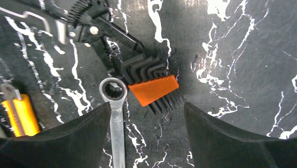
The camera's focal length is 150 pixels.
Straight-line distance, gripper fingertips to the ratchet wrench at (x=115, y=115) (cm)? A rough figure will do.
5 centimeters

